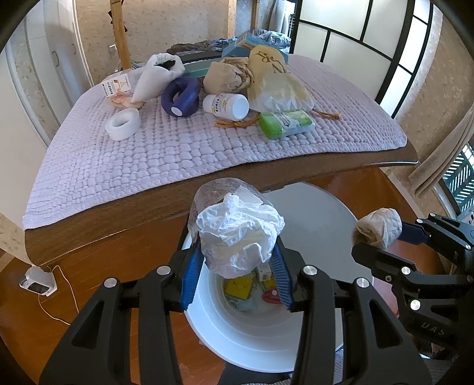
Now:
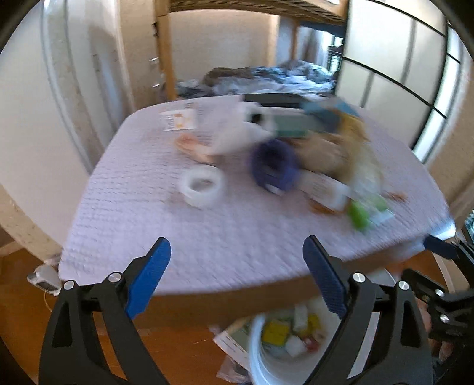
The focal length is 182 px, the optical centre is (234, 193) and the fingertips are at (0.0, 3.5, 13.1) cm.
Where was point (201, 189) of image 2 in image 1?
[123, 127]
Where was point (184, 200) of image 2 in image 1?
[110, 137]
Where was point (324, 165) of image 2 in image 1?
[221, 84]
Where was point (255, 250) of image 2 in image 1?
[155, 160]
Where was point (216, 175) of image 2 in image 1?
[132, 113]
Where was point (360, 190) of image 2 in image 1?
[271, 104]
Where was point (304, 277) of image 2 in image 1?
[198, 177]
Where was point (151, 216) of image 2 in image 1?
[85, 156]
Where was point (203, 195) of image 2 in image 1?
[119, 128]
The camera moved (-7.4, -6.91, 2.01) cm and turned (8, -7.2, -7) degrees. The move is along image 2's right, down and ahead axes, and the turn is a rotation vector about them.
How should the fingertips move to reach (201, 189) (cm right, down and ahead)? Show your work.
Match in image 1: (123, 127)
Lens distortion: too large to triangulate
Depth ≈ 20.8 cm
Right of the camera = (x - centre x) × depth / focal length = (201 - 234) × 20.8 / 182 = -3.8 cm
Down from the camera = (y - centre y) × depth / focal length = (189 - 193) × 20.8 / 182 = -0.5 cm
From the fingertips = (right, down, depth) - fingertips = (-3.8, -0.5, 20.8) - (0.0, 3.5, 13.1) = (-3.8, -4.0, 7.7) cm
Between the fingers? no
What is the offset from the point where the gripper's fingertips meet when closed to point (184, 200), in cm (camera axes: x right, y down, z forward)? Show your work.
Match in image 1: (110, 137)
Lens distortion: too large to triangulate
Depth ≈ 19.9 cm
Right of the camera = (x - centre x) × depth / focal length = (184 - 234) × 19.9 / 182 = -5.5 cm
Down from the camera = (y - centre y) × depth / focal length = (200 - 193) × 19.9 / 182 = 0.8 cm
From the fingertips = (right, down, depth) - fingertips = (-5.5, 0.8, 19.9) - (0.0, 3.5, 13.1) = (-5.5, -2.7, 6.8) cm
Between the fingers? no
